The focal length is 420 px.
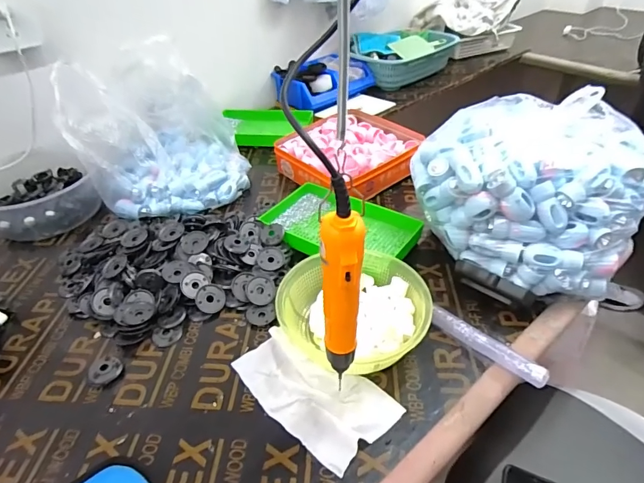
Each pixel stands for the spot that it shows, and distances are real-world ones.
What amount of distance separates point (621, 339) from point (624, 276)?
254 millimetres

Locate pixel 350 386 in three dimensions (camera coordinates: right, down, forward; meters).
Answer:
(0.033, 0.174, 0.514)

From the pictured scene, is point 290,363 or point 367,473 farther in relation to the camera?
point 290,363

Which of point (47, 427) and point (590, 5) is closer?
point (47, 427)

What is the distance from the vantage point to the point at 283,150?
877 mm

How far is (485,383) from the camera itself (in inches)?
20.04

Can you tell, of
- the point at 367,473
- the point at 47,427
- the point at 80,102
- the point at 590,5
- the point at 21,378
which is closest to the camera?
the point at 367,473

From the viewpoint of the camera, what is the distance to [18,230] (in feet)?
2.405

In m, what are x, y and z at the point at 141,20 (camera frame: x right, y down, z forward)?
(-0.446, -0.543, 1.010)

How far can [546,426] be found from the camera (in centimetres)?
68.1

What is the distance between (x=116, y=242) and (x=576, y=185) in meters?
0.675

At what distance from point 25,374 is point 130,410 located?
0.171 m

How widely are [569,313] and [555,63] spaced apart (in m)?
1.172

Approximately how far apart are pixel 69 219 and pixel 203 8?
28.54 inches

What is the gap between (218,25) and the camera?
3.956ft

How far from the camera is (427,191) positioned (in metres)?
0.620

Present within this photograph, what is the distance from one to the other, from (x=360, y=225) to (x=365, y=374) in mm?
255

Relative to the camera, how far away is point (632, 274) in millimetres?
1495

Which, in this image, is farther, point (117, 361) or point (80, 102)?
point (80, 102)

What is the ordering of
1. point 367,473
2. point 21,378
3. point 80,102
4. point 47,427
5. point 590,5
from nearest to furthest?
point 367,473, point 47,427, point 21,378, point 80,102, point 590,5

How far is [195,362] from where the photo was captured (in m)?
0.548

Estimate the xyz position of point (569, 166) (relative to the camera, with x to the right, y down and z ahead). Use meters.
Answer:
(0.314, -0.096, 0.551)

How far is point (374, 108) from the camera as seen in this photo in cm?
110.7
